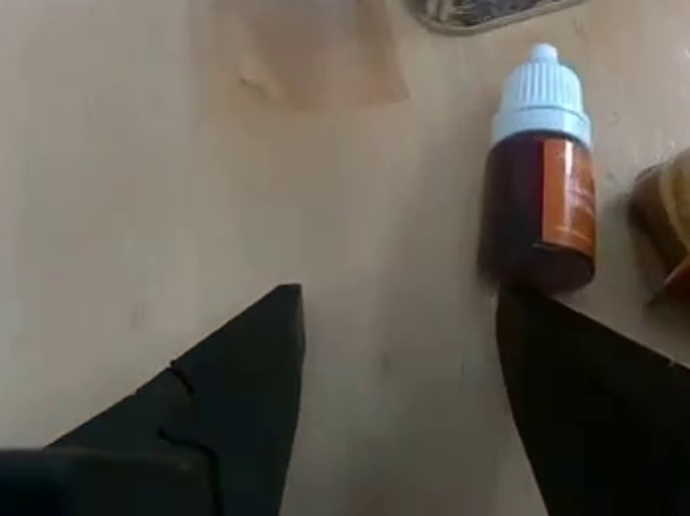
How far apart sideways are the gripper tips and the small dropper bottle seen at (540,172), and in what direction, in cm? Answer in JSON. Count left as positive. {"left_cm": -2}
